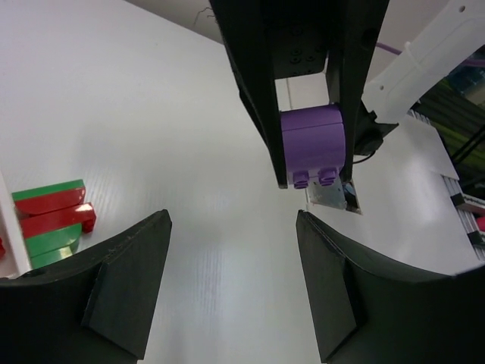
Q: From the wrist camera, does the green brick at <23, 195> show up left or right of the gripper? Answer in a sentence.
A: Measured against the claw, the green brick at <23, 195> lies left.
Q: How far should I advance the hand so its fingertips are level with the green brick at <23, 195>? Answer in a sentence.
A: Counting only the direction the gripper points, the green brick at <23, 195> is ahead of the jaw tips by 0.095 m.
